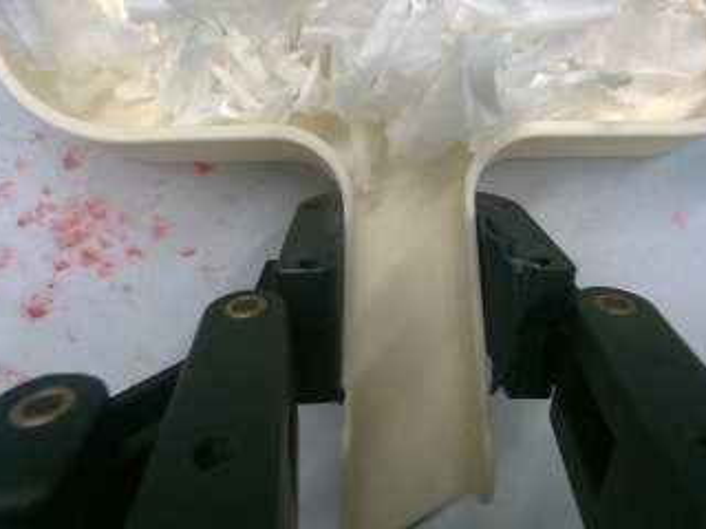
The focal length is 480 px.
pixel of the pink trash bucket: Not in the image.
